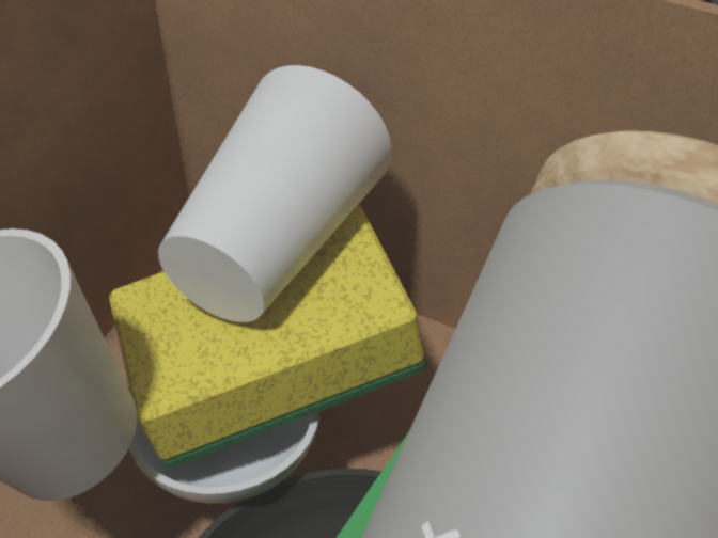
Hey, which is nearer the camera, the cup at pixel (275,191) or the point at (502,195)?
the cup at pixel (275,191)
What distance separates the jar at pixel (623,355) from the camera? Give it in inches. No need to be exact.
8 inches
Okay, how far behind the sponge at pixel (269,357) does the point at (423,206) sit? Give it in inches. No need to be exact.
3 inches
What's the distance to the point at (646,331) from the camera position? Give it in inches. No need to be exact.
8 inches
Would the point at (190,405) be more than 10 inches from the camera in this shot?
yes
